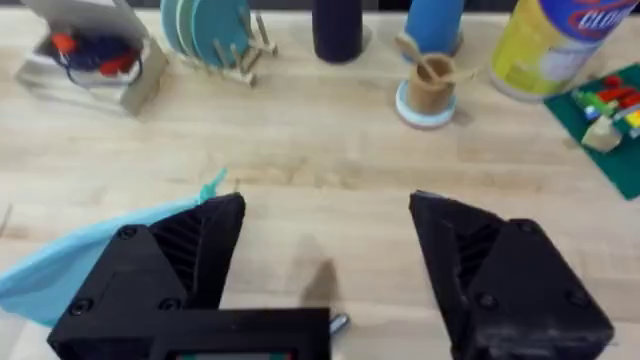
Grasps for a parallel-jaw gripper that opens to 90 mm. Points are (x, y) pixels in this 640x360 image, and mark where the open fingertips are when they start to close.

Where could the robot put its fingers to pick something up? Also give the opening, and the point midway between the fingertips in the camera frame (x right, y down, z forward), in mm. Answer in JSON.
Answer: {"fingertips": [[435, 50], [470, 97]], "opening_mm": 81, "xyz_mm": [156, -125, 448]}

